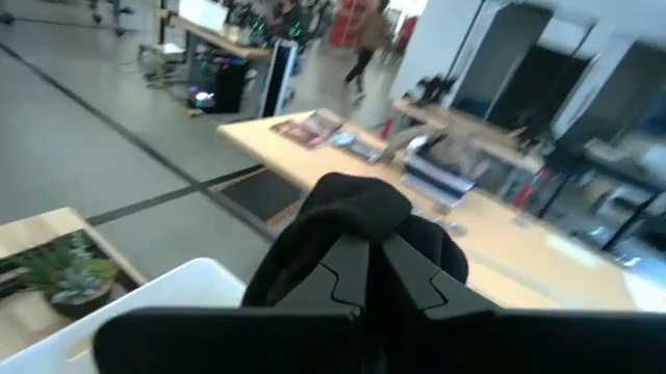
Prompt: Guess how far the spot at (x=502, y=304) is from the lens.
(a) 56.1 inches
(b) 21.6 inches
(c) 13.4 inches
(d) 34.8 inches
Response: (d)

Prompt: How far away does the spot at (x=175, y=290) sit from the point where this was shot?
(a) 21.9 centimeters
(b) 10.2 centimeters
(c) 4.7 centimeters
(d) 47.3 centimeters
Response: (d)

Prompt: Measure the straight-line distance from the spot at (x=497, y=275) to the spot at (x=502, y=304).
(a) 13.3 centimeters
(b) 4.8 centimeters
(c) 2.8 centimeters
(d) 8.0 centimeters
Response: (a)

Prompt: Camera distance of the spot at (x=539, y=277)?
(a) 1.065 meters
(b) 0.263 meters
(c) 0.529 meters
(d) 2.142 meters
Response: (a)

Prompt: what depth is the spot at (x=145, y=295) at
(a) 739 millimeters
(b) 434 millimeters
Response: (b)

